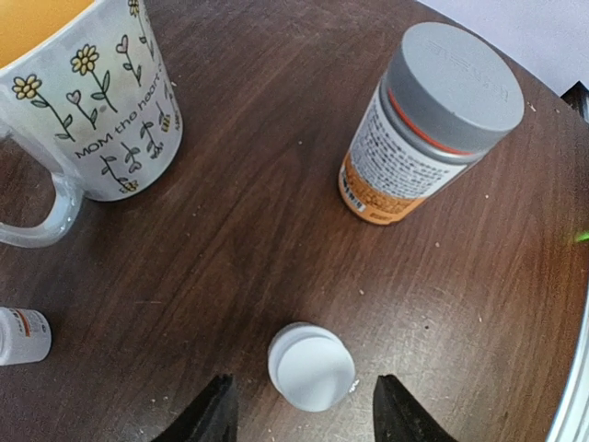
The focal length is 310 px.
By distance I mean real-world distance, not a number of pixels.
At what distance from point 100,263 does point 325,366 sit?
14.3 centimetres

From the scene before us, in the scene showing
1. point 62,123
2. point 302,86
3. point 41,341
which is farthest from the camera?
point 302,86

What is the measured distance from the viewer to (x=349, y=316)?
0.549ft

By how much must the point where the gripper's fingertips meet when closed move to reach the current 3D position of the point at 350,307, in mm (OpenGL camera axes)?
(25, 10, -76)

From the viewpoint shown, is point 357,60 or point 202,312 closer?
point 202,312

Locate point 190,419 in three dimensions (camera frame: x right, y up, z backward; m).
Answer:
(-0.028, -0.047, -0.064)

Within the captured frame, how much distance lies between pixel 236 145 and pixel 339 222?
3.16 inches

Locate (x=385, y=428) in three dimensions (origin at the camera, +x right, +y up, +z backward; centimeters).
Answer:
(2.6, -6.3, -8.3)

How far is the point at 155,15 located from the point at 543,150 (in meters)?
0.39

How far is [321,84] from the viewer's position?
0.689ft

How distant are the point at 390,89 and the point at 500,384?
197 millimetres

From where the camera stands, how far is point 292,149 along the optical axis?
0.630 ft

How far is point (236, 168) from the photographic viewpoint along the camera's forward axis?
0.604 ft

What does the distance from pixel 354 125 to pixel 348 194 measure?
0.06 metres

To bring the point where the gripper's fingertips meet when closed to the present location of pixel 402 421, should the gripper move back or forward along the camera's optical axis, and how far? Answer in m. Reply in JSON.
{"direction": "back", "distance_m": 0.025}

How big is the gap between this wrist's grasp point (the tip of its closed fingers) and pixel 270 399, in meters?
0.07

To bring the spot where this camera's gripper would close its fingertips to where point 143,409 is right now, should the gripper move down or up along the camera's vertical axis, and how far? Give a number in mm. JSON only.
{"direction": "down", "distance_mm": 48}

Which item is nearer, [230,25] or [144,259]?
[144,259]

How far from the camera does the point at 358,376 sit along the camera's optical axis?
0.16m

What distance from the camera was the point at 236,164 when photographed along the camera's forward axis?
18.5 centimetres

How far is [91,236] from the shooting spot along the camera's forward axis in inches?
6.36

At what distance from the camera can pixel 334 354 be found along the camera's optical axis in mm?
104

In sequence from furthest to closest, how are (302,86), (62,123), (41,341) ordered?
(302,86) > (41,341) > (62,123)

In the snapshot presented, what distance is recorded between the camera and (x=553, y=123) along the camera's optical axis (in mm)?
241

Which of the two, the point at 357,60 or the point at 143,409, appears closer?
the point at 143,409

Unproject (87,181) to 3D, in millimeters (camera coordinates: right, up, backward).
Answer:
(-111, 25, -133)

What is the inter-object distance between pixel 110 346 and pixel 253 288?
0.303 ft
